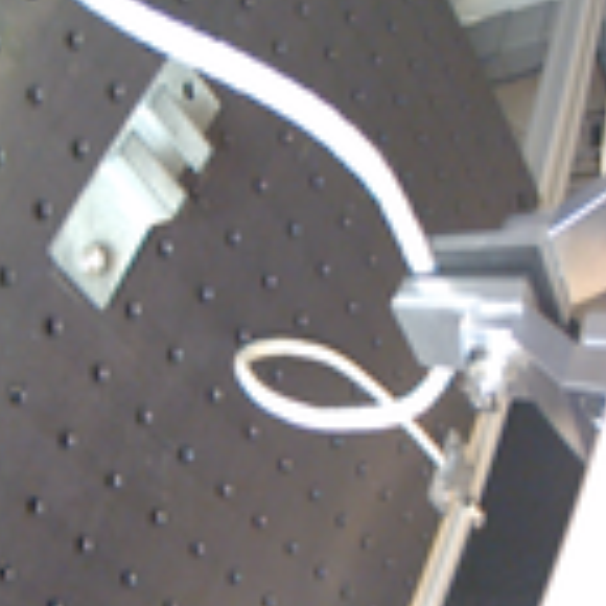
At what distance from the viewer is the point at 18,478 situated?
0.645 feet

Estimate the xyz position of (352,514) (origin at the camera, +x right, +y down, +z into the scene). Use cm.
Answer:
(2.9, 9.2, 30.8)

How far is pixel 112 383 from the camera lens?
0.727 ft

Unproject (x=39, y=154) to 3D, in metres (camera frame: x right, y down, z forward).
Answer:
(-0.106, -0.045, 0.200)

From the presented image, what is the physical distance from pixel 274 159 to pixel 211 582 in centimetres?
16.0

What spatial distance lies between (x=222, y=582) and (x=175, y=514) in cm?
3.9

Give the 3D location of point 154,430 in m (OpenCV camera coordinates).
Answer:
(-0.066, 0.042, 0.233)

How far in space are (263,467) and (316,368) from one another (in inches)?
1.92

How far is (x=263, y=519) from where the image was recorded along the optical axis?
0.270 metres

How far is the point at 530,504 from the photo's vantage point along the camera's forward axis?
1.763ft

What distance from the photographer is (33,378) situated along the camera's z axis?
0.201m

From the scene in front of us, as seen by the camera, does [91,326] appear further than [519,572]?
No

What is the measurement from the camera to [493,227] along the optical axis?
15.31 inches

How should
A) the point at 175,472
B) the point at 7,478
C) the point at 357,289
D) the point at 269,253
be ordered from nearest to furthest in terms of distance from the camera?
the point at 7,478 < the point at 175,472 < the point at 269,253 < the point at 357,289

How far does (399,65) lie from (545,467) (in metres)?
0.385

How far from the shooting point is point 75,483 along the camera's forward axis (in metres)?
0.212

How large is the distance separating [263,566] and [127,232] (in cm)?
14.4

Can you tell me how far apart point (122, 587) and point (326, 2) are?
24.9 centimetres

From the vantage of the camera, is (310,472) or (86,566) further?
(310,472)

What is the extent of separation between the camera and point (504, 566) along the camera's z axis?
1.718ft

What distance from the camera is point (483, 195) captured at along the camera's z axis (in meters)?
0.380

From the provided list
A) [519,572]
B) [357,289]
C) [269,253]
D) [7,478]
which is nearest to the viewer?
[7,478]

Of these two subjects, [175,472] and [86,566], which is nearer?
[86,566]
